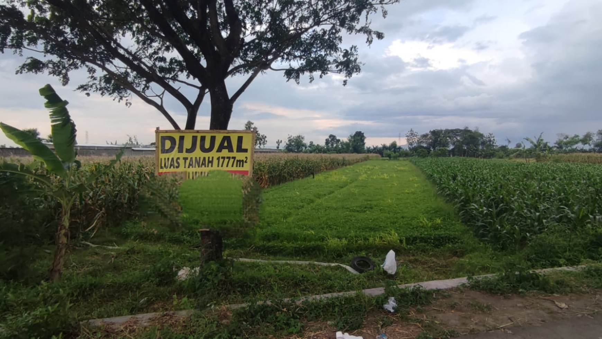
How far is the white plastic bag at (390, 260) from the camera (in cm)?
406.6
